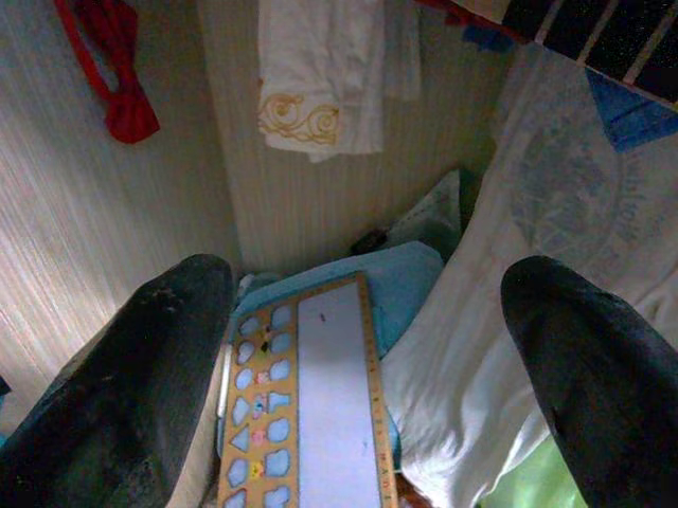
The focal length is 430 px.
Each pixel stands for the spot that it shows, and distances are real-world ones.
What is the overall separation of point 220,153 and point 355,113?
0.26 metres

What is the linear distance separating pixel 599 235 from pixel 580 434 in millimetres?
237

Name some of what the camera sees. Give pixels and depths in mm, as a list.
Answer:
- shape board [308,414]: 494 mm

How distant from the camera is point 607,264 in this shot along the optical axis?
0.863 ft

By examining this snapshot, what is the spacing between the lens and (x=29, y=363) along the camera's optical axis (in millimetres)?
254

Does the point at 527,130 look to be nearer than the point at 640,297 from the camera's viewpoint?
No

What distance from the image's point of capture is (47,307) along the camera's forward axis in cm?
25.8

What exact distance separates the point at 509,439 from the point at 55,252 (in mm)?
347

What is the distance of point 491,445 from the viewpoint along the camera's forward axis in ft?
1.17

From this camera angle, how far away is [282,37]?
301mm

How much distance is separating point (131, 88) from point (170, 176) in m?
0.11

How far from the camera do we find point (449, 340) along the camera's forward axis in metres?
0.43

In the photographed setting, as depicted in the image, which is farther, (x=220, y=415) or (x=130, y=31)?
(x=220, y=415)

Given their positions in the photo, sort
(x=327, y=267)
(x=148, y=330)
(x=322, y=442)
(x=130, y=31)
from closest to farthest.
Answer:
(x=148, y=330)
(x=130, y=31)
(x=322, y=442)
(x=327, y=267)

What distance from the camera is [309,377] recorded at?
0.53m

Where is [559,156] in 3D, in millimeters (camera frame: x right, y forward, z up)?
(153, 303, 69)

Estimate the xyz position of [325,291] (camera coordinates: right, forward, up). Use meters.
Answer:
(-0.023, 0.596, -0.052)

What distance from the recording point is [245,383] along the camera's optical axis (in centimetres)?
56.4
